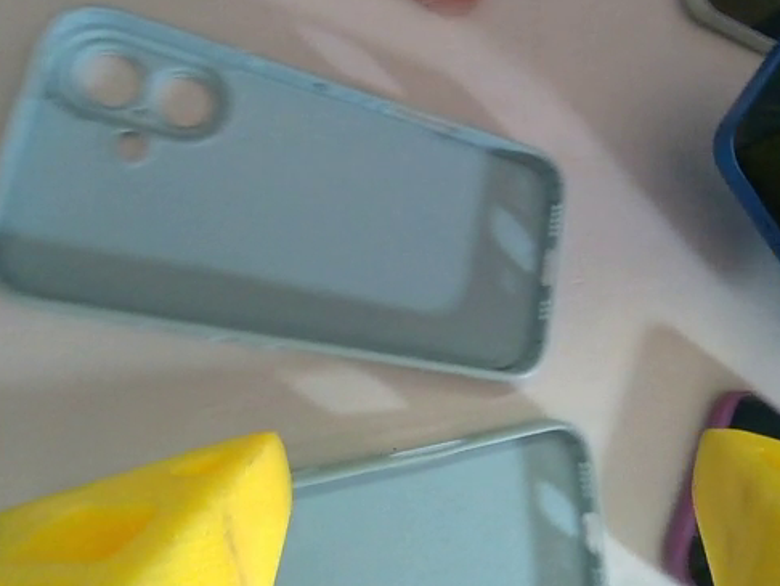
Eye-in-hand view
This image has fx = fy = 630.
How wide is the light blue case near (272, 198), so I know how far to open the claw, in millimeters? For the light blue case near (272, 198), the width is 75 mm.
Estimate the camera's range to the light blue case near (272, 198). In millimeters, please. From the viewpoint of this photo, the light blue case near (272, 198) is 175 mm away.
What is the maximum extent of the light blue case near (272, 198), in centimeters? Lengthwise, the light blue case near (272, 198) comes in at around 15.6 cm.
